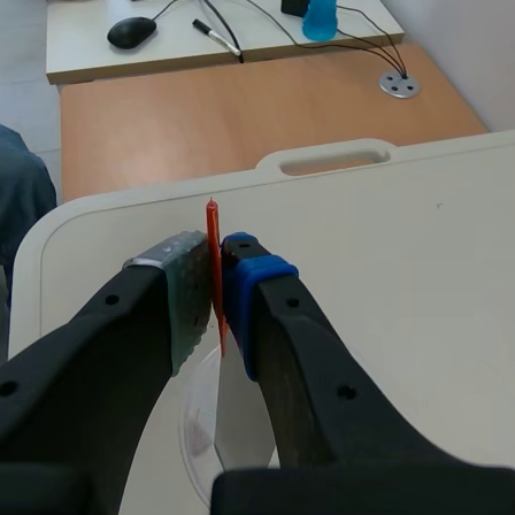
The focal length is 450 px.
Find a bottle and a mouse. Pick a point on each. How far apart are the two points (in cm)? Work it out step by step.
Bottle: pixel (320, 18), depth ≈ 85.7 cm
Mouse: pixel (133, 30), depth ≈ 82.8 cm
Difference in the image plane ≈ 35.1 cm
Depth difference = 85.7 - 82.8 = 2.9 cm
Straight-line distance = √(difference in the image plane² + depth difference²) = √(35.1² + 2.9²) = 35.2 cm
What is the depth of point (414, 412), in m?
0.289
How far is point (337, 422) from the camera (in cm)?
6.0
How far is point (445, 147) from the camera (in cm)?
42.2
